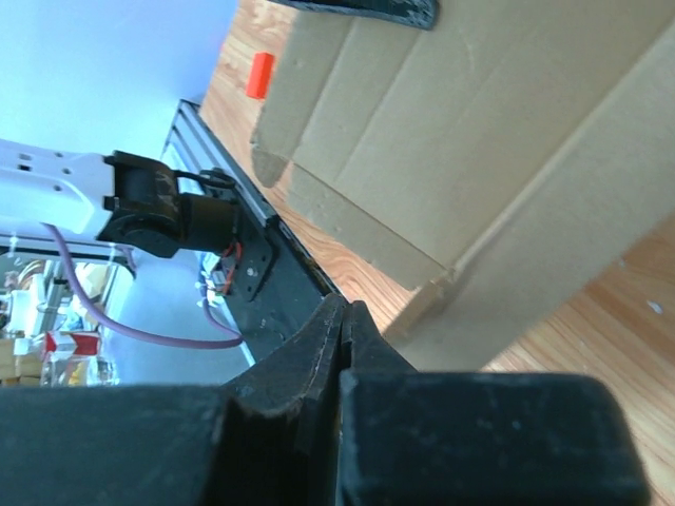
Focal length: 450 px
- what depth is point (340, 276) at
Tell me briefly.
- The range from the camera to point (340, 276) is 39.3 cm.
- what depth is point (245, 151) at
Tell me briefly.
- The range from the camera to point (245, 151) is 55.3 cm.
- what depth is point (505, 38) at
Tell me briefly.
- The range from the camera to point (505, 38) is 22.0 cm.
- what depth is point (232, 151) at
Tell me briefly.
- The range from the camera to point (232, 151) is 58.0 cm.
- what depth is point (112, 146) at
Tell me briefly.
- The range from the camera to point (112, 146) is 72.7 cm.
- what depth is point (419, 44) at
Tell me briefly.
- The range from the camera to point (419, 44) is 23.8 cm.
